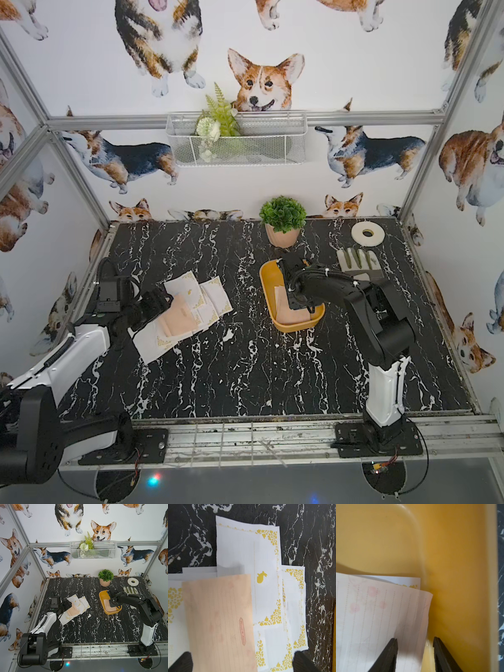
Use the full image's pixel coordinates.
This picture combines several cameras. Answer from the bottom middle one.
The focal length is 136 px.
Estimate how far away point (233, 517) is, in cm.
19.7
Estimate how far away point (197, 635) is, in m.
0.149
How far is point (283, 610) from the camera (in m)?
0.212
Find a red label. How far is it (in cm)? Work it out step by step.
Position in the image: (242, 631)
Opposite edges: (240, 617), (244, 645)
Span in the image = √((244 − 240)² + (645 − 617)²) = 28 px
Actual span ≈ 3.5 cm
Depth = focal length × actual span / span in the image = 136 × 3.5 / 28 = 17.0 cm
